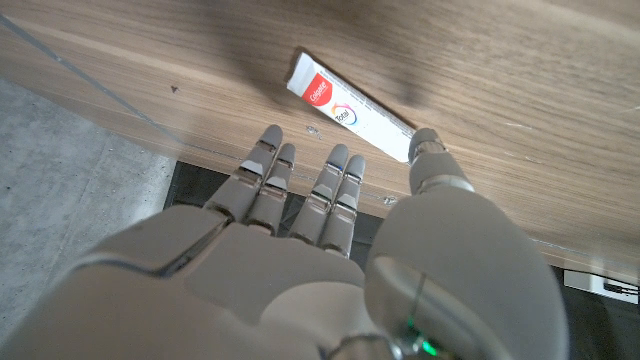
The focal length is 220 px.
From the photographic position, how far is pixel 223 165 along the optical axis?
1.815 ft

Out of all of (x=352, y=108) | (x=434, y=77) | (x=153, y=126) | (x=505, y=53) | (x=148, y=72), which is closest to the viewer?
(x=505, y=53)

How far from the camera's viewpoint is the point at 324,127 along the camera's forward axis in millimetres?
209

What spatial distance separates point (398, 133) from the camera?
0.511ft

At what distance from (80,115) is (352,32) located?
0.601 meters

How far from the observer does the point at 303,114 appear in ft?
0.646

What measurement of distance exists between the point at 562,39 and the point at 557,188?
174 mm

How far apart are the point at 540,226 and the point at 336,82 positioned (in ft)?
1.258

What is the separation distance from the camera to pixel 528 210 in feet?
0.913

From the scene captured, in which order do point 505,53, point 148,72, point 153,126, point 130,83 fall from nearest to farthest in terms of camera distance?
point 505,53
point 148,72
point 130,83
point 153,126

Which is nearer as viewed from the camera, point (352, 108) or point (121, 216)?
point (352, 108)

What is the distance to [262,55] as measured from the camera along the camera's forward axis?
5.48 inches

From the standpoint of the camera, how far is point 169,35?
0.477 ft

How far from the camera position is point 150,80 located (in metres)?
0.214

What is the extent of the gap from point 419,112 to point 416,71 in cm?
3.7

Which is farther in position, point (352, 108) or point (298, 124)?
point (298, 124)

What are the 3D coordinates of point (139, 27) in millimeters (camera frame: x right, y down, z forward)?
(-121, -97, 146)

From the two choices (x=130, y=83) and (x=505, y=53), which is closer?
(x=505, y=53)

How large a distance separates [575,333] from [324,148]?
961 mm

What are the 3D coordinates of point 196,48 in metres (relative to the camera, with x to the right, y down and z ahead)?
(-0.086, -0.087, 0.150)

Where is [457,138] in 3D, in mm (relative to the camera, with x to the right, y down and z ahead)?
(101, -34, 168)

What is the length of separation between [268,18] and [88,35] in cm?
16.5

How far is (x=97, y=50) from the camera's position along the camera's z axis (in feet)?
0.613
